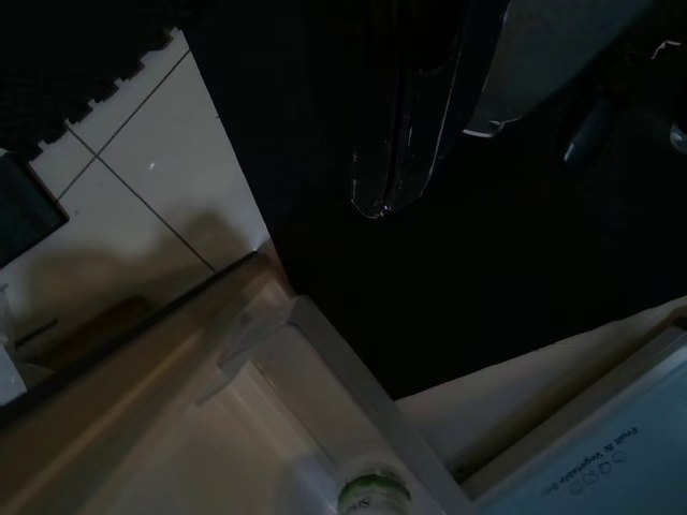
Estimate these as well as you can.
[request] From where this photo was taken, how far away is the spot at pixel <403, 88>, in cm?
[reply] About 6.7 cm
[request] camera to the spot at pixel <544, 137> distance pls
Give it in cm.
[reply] About 63.7 cm
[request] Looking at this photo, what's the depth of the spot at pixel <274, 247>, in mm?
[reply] About 690 mm
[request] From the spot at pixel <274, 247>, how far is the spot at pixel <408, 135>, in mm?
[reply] About 628 mm
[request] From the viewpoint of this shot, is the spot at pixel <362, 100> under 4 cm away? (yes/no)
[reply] No
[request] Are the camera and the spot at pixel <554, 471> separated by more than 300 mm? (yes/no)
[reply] Yes
